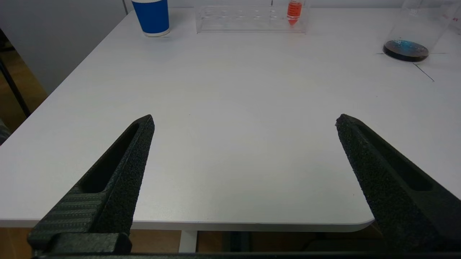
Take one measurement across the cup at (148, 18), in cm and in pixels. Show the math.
Physical size: about 6.4 cm
Edges: (137, 18), (169, 18)
Apparent size = 169 - 137 = 32 px
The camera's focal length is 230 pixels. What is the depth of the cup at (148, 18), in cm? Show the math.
Distance = focal length * physical size / apparent size = 230 * 6.4 / 32 = 46.0 cm
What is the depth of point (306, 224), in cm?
20.9
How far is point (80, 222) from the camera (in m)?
0.07
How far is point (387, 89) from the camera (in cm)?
35.7
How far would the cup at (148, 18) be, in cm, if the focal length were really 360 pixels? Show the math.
Distance = focal length * physical size / apparent size = 360 * 6.4 / 32 = 72.0 cm
